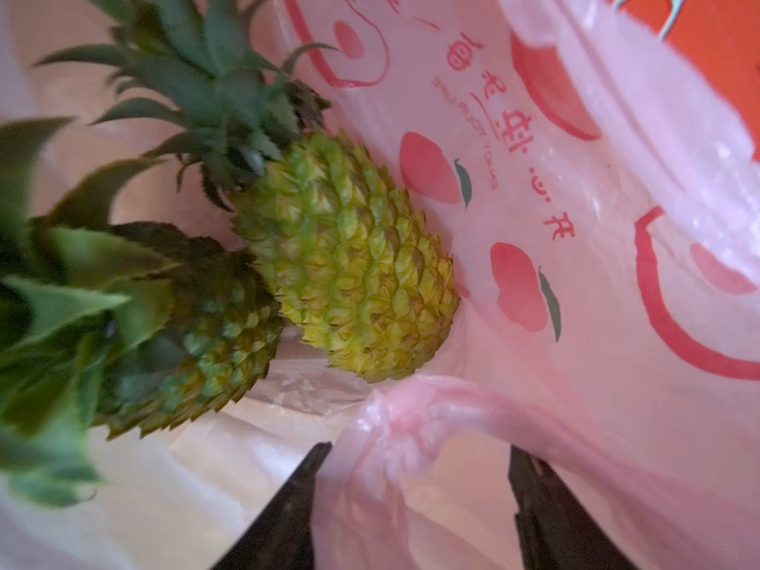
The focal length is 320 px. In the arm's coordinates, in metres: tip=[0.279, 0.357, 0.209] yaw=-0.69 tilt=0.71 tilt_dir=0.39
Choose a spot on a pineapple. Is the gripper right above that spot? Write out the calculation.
Pineapple: pixel (353, 266)
Going straight down, the gripper lands at: (420, 454)
Gap right in the picture ≈ -0.013 m
Gap up in the picture ≈ 0.066 m
Picture right, in the arm's axes = (cos(yaw), sin(yaw)) = (cos(-0.69), sin(-0.69)) = (0.771, -0.637)
Picture up, in the arm's axes = (-sin(yaw), cos(yaw)) = (0.637, 0.771)
Move = gap right × picture right + gap up × picture up = -0.013 × (0.771, -0.637) + 0.066 × (0.637, 0.771) = (0.032, 0.059) m
Target = tip + move = (0.279, 0.357) + (0.032, 0.059) = (0.311, 0.416) m
Distance to move = √(0.032² + 0.059²) = 0.067 m
Lined up (within 0.02 m)? 0.067 ≥ 0.02, so no
